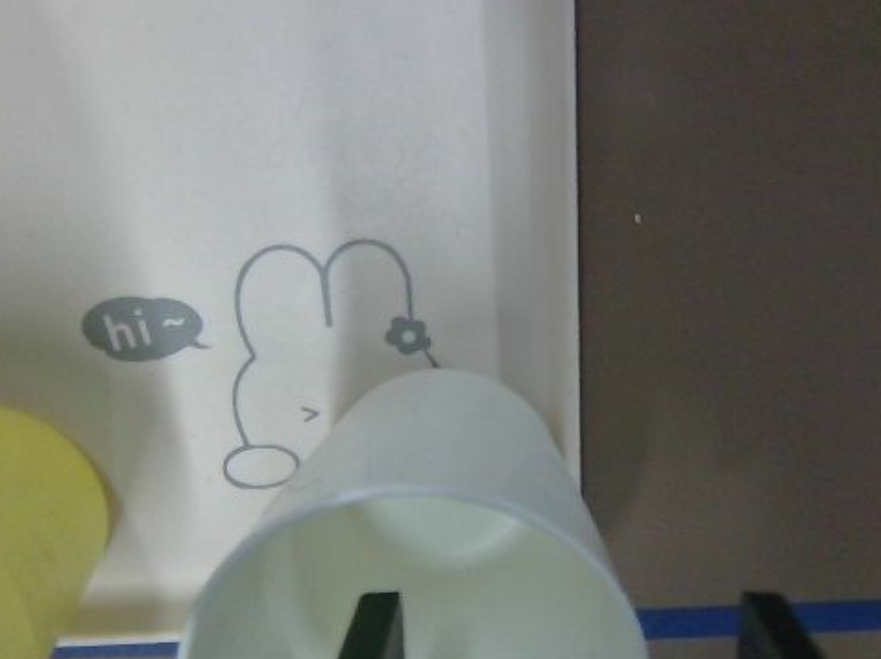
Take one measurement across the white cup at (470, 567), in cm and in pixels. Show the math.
Actual span ≈ 6.2 cm
Edge pixels: (220, 567), (610, 567)
Span in the image = 610 − 220 = 390 px
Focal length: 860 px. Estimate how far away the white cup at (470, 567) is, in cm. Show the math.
Distance = focal length × actual span ÷ span in the image = 860 × 6.2 ÷ 390 = 13.7 cm
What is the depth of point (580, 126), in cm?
19.4
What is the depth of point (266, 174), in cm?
19.2
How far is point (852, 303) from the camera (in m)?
0.208
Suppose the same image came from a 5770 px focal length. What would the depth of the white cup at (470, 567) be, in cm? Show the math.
Distance = focal length × actual span ÷ span in the image = 5770 × 6.2 ÷ 390 = 91.7 cm
